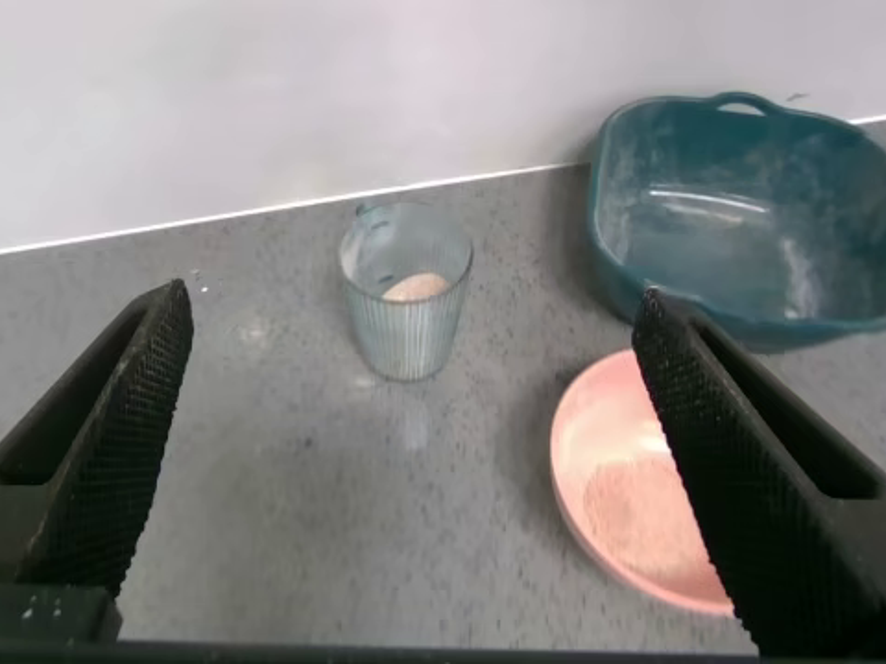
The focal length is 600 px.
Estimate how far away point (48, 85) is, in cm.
42.5
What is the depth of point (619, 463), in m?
0.380
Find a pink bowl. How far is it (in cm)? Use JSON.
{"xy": [619, 486], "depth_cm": 37.3}
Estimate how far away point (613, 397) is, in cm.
36.9
